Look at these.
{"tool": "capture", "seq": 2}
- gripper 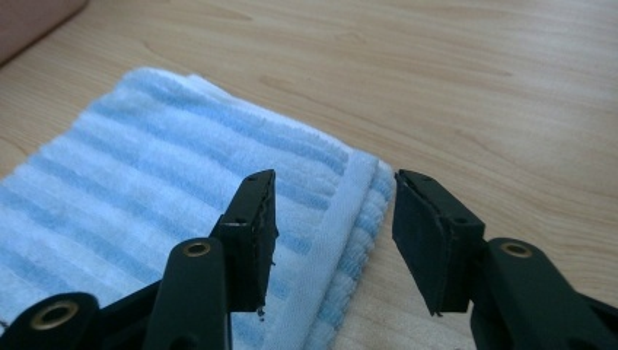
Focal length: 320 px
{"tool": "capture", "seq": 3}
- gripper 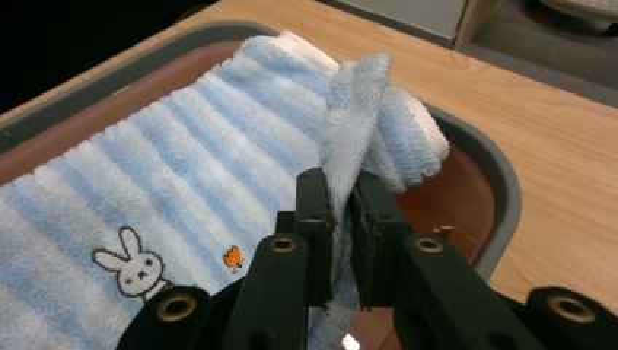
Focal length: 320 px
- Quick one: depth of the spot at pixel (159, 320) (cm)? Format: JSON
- {"estimate_cm": 5.0}
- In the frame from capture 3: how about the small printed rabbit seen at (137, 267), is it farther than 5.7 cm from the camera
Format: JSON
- {"estimate": true}
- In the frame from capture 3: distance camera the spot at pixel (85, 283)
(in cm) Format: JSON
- {"estimate_cm": 11.1}
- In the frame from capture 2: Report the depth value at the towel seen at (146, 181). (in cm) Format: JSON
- {"estimate_cm": 13.6}
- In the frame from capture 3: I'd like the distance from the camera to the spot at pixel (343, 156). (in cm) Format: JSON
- {"estimate_cm": 10.4}
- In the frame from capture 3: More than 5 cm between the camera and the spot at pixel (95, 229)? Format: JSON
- {"estimate": true}
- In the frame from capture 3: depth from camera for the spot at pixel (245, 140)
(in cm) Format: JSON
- {"estimate_cm": 15.8}
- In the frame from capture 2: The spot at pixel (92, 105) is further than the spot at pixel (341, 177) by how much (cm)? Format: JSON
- {"estimate_cm": 2.5}
